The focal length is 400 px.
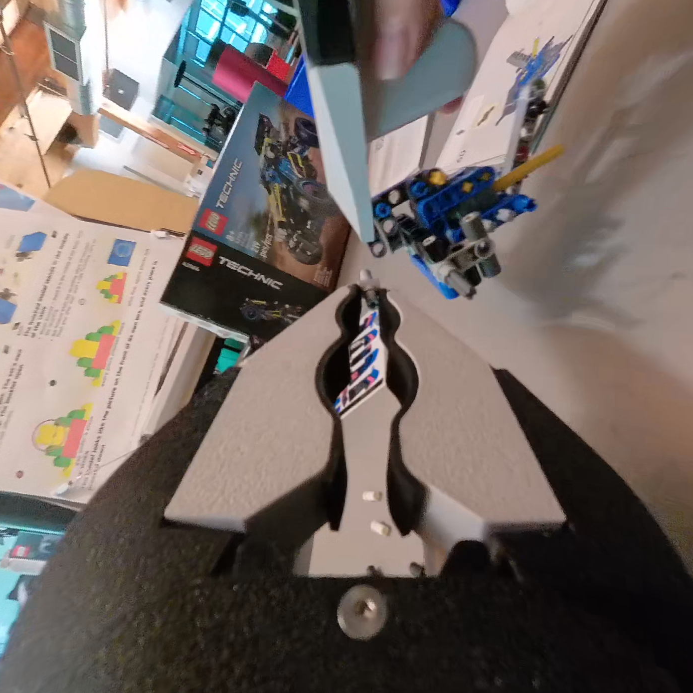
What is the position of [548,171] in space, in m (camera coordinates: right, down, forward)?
(0.104, -0.090, 0.197)

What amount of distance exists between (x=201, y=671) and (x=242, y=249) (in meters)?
0.351

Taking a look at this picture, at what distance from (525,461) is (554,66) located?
24.7 centimetres

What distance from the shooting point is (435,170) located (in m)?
0.152

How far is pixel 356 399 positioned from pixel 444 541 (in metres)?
0.217

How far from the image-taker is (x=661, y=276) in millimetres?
132

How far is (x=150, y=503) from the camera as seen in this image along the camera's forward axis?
2.72 inches

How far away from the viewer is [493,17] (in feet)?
1.042

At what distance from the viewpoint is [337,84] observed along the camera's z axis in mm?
126

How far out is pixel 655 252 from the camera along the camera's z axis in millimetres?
136

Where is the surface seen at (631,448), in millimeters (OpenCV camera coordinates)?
(90, 31, 123)

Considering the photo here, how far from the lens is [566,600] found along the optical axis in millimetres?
54

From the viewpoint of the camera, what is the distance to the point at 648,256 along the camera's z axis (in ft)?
0.451

